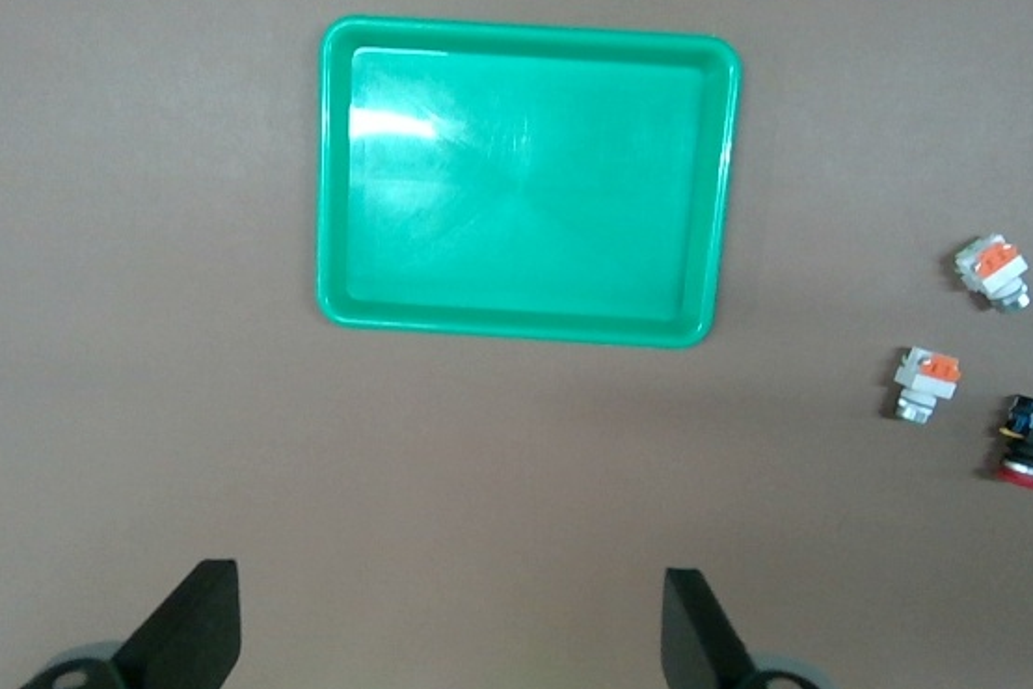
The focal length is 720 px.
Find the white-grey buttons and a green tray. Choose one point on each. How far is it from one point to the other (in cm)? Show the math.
White-grey buttons: at (925, 380), depth ≈ 61.6 cm
Green tray: at (529, 181), depth ≈ 61.5 cm
Offset in the image plane ≈ 38.1 cm
Depth offset = 61.6 - 61.5 = 0.1 cm
Straight-line distance = sqrt(offset in the image plane^2 + depth offset^2) = sqrt(38.1^2 + 0.1^2) = 38.1 cm
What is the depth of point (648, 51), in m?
0.58
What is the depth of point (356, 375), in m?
0.65
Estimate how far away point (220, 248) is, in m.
0.63
